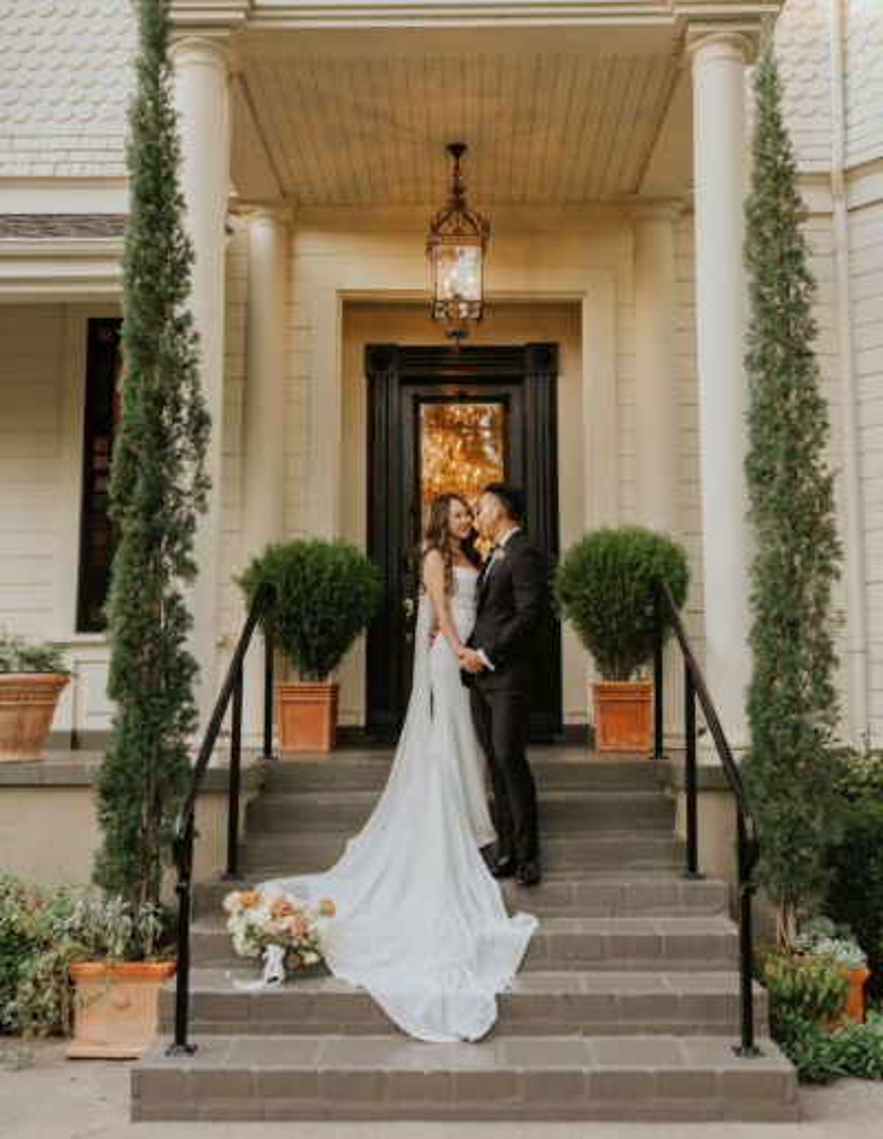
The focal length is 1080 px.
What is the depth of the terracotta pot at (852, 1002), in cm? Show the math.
Edges: (849, 967), (833, 1030)
Real span ≈ 29.2 cm
Span in the image = √((849 - 833)² + (1030 - 967)²) = 65 px
Distance = focal length · real span / span in the image = 1080 · 29.2 / 65 = 485.2 cm
